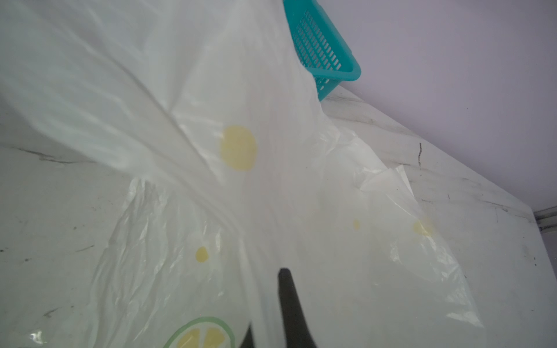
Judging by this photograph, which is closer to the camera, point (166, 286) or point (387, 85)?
point (166, 286)

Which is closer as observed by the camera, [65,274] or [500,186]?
[65,274]

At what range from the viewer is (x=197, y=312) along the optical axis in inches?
6.92

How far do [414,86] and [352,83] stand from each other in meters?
0.123

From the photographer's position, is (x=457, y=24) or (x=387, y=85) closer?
(x=457, y=24)

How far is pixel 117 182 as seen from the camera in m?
0.216

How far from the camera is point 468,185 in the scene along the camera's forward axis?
40.2 centimetres

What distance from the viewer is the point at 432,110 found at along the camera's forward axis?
0.416 m

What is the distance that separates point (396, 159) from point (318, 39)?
0.835 ft

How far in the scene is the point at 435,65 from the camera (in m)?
0.368

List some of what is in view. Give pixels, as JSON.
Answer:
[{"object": "bag film", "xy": [211, 150]}]

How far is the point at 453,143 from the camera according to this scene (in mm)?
439

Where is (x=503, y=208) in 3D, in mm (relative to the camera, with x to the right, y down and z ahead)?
(467, 77, 399)

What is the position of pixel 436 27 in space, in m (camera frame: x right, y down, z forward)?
(0.278, -0.228, 0.337)

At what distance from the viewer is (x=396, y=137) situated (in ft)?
1.359

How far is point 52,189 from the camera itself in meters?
0.197

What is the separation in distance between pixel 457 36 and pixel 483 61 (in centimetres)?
6.2
